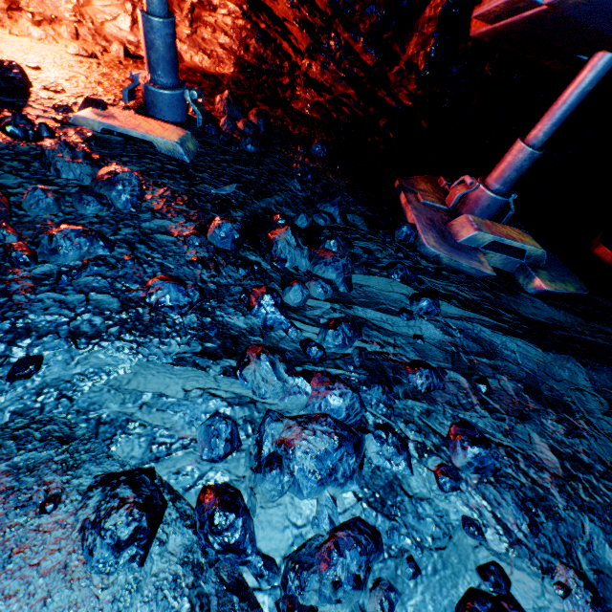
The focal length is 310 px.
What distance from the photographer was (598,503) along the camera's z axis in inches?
59.2

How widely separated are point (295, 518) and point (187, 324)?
3.18 feet

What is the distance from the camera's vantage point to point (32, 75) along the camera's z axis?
2.69 m

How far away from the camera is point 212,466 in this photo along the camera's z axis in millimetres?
1173

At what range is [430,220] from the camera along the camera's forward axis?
9.94ft

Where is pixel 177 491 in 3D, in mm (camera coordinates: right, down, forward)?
(-461, 667, 1097)

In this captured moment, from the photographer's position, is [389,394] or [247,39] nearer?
[389,394]

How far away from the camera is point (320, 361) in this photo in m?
1.64

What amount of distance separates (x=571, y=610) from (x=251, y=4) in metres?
5.99

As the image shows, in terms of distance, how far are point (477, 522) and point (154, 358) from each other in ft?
5.08

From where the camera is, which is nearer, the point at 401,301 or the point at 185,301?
the point at 185,301

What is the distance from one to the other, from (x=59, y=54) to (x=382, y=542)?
201 inches

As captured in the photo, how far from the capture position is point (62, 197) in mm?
1718

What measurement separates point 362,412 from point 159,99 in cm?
300

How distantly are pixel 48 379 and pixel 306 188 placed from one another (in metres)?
2.34

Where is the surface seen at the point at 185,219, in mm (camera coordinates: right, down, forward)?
(-778, -561, 1984)

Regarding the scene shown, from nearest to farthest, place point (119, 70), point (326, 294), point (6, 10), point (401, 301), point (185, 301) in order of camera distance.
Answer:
point (185, 301), point (326, 294), point (401, 301), point (119, 70), point (6, 10)

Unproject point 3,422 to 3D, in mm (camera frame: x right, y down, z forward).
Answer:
(-1063, 408, 1075)

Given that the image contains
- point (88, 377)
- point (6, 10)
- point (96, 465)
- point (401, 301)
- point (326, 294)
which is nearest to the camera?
point (96, 465)

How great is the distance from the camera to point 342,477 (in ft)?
4.09

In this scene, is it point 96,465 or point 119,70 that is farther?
point 119,70

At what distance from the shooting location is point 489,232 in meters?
2.79

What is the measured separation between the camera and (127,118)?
7.95 feet
